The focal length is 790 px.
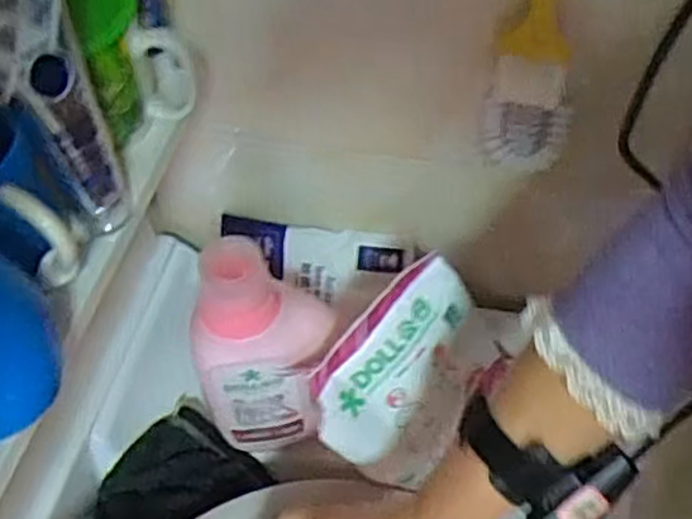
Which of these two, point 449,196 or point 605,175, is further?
point 449,196

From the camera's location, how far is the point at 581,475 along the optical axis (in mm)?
433

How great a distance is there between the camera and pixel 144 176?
0.531 meters

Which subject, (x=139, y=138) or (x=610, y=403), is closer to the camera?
(x=610, y=403)

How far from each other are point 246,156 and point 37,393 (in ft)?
1.095

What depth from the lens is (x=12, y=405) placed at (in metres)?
0.387

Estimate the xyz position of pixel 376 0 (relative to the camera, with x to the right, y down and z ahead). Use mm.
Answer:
(22, -186, 563)

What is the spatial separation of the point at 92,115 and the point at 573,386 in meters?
0.286

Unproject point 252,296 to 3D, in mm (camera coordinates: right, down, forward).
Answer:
(-62, 25, 526)

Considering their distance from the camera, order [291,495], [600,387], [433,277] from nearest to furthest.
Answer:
[600,387]
[433,277]
[291,495]

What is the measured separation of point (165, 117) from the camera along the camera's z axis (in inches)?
19.91

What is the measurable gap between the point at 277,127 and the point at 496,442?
0.333 meters

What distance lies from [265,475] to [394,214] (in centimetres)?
26.3

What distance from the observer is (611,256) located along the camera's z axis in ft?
1.210

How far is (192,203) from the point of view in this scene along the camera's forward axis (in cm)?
75.2

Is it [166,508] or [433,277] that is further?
[166,508]

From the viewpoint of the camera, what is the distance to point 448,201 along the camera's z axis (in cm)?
68.6

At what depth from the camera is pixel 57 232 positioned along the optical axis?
1.260ft

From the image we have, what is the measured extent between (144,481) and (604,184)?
0.453 m

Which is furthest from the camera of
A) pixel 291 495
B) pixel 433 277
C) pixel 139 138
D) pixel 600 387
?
pixel 291 495

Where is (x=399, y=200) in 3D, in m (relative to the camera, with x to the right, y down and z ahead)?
(0.047, -0.052, 0.694)

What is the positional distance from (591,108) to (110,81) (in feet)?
1.085

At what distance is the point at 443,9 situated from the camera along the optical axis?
57.7 cm
